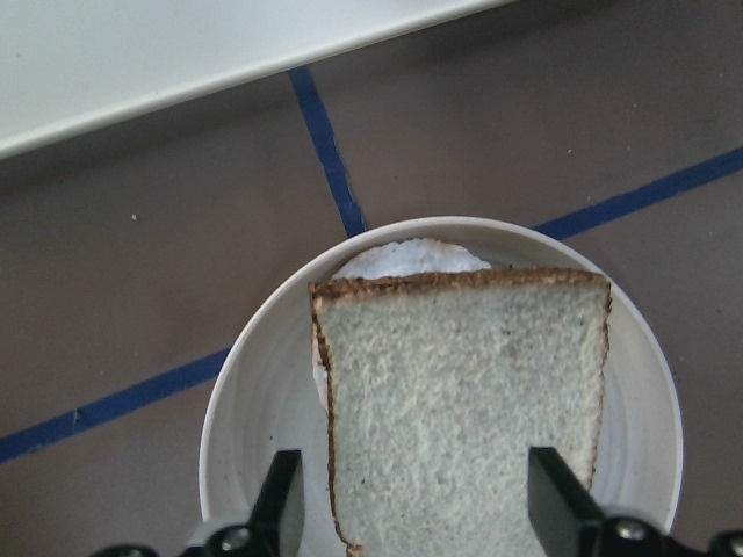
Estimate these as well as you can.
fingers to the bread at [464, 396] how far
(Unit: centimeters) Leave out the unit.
4.4

